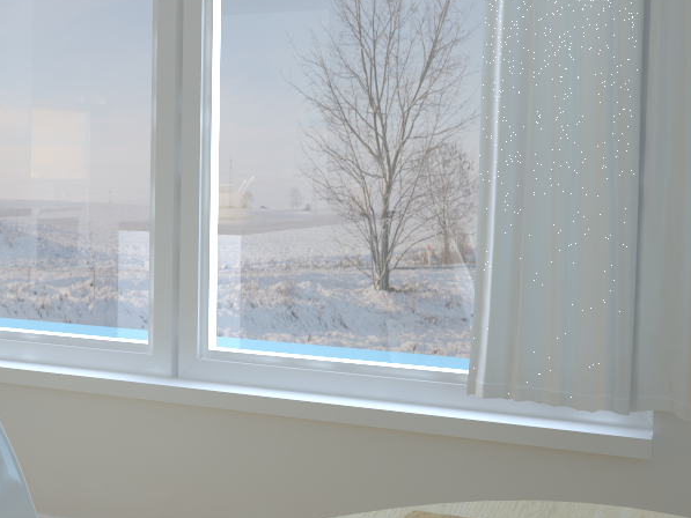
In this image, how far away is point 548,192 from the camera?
8.40 ft

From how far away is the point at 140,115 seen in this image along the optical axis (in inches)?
124

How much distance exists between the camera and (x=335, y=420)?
2841 millimetres

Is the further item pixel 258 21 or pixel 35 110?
pixel 35 110

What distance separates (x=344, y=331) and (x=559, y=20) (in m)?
1.05

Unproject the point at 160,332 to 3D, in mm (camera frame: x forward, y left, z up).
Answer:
(3129, 567, -225)

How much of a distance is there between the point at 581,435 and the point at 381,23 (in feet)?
3.99

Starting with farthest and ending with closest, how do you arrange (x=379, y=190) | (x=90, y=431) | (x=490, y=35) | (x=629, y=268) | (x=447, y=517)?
(x=90, y=431) → (x=379, y=190) → (x=490, y=35) → (x=629, y=268) → (x=447, y=517)

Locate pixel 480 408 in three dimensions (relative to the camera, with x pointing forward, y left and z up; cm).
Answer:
(282, -36, -40)

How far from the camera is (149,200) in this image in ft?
10.3

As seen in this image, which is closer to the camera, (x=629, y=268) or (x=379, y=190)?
(x=629, y=268)

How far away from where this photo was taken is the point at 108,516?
10.4ft

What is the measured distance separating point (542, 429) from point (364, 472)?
52 centimetres

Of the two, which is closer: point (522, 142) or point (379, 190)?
point (522, 142)

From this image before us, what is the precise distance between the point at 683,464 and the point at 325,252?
1.07 metres

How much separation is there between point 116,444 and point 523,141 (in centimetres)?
153

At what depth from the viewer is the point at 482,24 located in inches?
109

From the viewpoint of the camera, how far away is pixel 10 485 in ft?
4.92

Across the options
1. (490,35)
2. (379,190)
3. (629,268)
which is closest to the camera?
(629,268)

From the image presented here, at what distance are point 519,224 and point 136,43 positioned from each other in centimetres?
133

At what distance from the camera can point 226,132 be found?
3046 mm

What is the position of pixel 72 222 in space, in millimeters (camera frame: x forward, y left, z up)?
(3248, 880, 116)

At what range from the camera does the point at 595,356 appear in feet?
8.25
